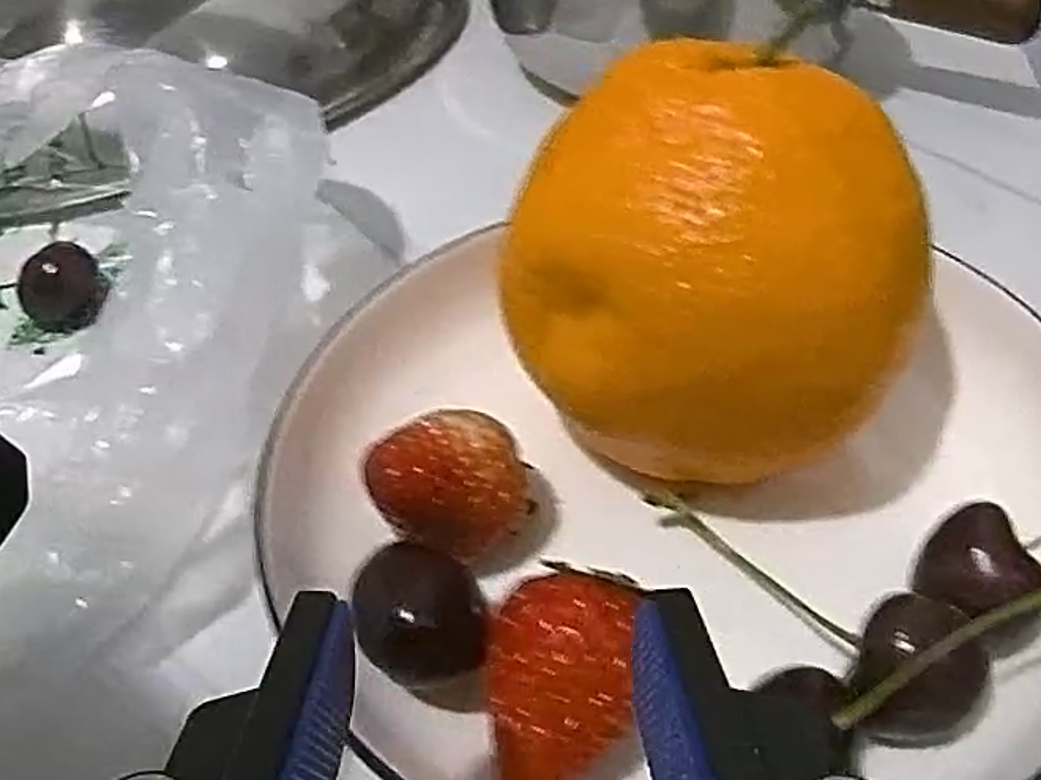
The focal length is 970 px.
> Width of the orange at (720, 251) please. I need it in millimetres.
I'd put it at 81 mm.
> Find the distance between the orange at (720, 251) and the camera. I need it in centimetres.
It's roughly 16.4 cm from the lens.
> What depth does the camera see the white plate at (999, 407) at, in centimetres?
Estimated at 21.3 cm.
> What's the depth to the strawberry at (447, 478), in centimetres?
About 18.7 cm.
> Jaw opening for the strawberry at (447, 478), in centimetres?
The strawberry at (447, 478): about 3.0 cm.
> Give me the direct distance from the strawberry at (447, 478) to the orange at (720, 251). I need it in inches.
Approximately 2.7 in.
